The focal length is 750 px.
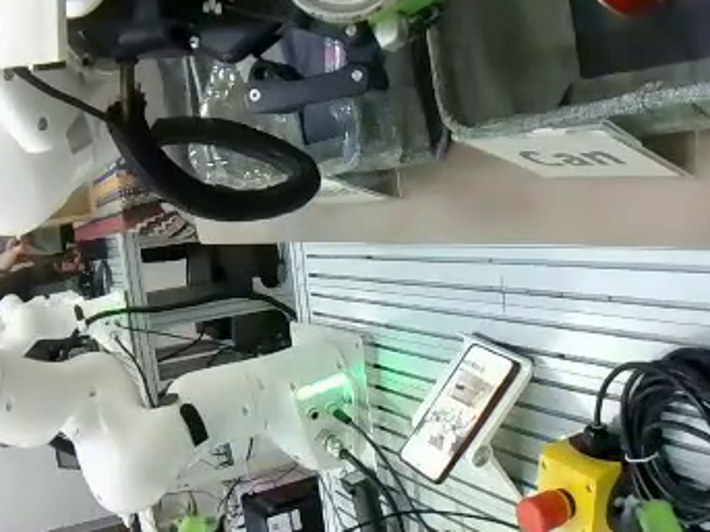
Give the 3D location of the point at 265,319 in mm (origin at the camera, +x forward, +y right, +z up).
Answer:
(2675, -325, -193)

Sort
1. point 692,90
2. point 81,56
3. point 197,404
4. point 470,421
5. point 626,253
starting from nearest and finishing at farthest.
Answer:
point 692,90, point 81,56, point 626,253, point 470,421, point 197,404

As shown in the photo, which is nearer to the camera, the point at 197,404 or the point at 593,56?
the point at 593,56

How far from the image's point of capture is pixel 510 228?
52.4 cm

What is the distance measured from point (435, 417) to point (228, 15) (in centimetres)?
52.8

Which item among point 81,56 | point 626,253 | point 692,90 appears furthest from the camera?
point 626,253

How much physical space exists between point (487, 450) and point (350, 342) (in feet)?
1.159

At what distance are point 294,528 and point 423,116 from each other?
1.885 m

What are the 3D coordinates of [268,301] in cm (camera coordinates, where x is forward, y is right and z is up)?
(255.6, -30.2, -12.0)

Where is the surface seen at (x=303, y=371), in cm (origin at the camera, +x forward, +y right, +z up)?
(103.9, -7.4, -14.8)

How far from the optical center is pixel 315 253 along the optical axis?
3.697 feet

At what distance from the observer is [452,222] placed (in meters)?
0.586

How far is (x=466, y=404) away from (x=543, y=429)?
3.24 inches

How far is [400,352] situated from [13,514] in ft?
19.312

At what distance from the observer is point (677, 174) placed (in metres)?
0.383

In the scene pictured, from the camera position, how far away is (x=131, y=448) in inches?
36.03

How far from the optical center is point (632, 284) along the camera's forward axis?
0.600 meters

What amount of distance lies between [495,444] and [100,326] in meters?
1.844

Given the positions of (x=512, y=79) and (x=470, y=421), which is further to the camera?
(x=470, y=421)

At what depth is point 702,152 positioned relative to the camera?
14.67 inches

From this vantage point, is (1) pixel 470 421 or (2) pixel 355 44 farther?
(1) pixel 470 421

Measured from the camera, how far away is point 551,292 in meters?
0.690

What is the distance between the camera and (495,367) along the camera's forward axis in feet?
2.421
